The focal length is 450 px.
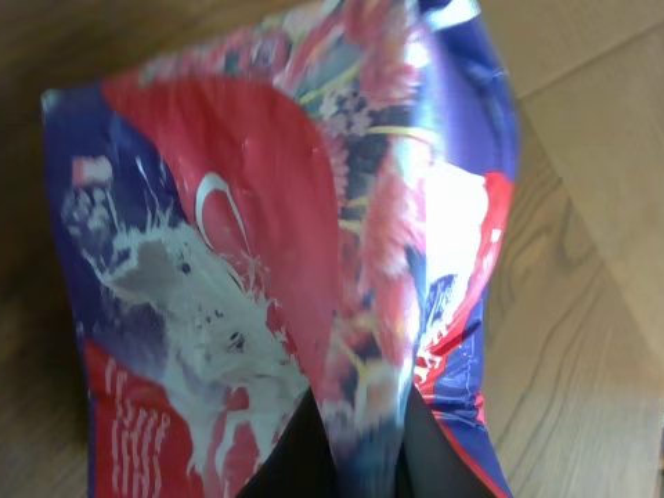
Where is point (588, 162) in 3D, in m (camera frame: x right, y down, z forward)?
(0.263, -0.088, 0.443)

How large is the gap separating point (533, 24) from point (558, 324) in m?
0.273

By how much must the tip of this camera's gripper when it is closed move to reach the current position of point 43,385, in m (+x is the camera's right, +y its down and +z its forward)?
(-0.104, 0.013, 0.065)

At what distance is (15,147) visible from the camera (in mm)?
174

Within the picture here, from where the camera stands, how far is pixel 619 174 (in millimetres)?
435

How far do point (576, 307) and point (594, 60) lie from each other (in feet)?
0.750

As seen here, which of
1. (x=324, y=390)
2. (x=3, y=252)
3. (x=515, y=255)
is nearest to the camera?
(x=324, y=390)

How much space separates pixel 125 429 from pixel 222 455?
0.031 m

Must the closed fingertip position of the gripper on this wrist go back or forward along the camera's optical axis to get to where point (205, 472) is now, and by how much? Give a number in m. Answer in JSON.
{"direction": "forward", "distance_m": 0.025}

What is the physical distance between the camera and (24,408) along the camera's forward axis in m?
0.155

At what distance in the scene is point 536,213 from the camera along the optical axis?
0.411m

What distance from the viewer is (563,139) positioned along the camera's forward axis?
1.452ft

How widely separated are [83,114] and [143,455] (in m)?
0.091

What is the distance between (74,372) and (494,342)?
263 millimetres

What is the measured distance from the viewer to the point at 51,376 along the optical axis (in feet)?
0.531

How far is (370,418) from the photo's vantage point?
67 millimetres

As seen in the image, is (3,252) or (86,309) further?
(3,252)

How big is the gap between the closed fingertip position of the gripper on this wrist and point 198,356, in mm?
43

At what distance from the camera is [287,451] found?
0.066 meters

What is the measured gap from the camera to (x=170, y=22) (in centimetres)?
22.9

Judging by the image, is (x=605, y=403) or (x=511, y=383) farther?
(x=605, y=403)

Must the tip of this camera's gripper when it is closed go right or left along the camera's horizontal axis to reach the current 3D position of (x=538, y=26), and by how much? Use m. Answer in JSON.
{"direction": "right", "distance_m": 0.184}

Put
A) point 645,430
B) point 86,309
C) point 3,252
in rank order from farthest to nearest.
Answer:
point 645,430, point 3,252, point 86,309

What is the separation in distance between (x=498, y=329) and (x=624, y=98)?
0.838ft

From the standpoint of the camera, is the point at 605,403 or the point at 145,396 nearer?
the point at 145,396

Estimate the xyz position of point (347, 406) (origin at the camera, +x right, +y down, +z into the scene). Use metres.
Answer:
(0.003, 0.024, 0.068)

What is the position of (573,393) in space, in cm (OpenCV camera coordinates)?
(20.6, 12.3, 37.1)
